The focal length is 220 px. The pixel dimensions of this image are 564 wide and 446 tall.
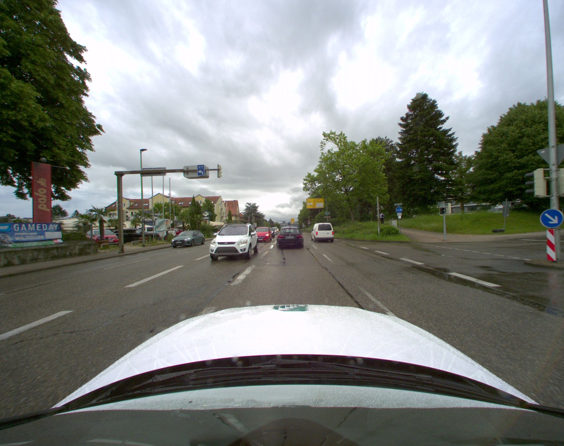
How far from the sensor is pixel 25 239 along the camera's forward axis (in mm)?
11235

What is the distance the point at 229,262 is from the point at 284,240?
508 centimetres

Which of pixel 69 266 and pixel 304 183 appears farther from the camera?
pixel 304 183

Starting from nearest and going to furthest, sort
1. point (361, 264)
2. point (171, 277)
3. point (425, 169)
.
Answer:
point (171, 277)
point (361, 264)
point (425, 169)

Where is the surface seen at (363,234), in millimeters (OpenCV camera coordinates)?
(8462, 1205, 22073)

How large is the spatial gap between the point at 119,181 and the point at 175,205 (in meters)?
63.6

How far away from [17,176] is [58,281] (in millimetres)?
17237

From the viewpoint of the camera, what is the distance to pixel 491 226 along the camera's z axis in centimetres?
2047

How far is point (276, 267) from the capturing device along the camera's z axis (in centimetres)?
793

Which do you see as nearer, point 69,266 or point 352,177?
point 69,266

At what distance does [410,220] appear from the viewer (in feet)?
93.0

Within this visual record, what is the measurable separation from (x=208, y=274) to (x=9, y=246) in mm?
11133

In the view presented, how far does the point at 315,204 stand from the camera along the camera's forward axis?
43099 millimetres

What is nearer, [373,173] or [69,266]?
[69,266]

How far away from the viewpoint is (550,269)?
20.6 ft

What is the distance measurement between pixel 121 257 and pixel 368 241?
1858cm

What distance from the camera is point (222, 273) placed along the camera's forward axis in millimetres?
7035

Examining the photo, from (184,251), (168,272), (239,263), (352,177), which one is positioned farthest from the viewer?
(352,177)

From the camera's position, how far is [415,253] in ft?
34.9

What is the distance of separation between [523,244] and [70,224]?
4395cm

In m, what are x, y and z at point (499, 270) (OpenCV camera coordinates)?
(6.63, 1.42, 6.40)

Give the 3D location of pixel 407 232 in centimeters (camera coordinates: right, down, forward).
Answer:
(1332, 98, 2248)

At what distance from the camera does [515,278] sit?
17.9 feet
